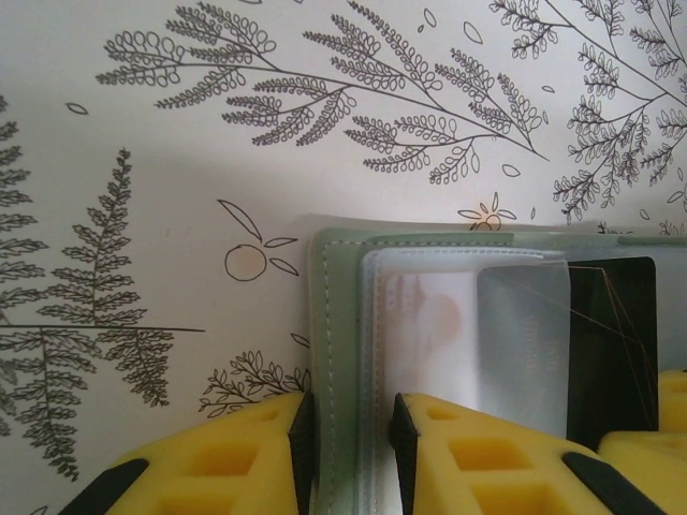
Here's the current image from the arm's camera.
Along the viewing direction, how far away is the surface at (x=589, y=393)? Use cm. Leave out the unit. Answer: 11.7
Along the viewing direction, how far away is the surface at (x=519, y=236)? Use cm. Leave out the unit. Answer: 11.3
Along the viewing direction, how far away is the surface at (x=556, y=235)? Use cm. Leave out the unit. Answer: 11.8
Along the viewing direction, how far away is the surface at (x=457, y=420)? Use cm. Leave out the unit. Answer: 7.5
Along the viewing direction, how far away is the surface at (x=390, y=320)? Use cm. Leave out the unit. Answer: 9.7
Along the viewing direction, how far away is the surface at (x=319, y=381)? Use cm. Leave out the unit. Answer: 9.3
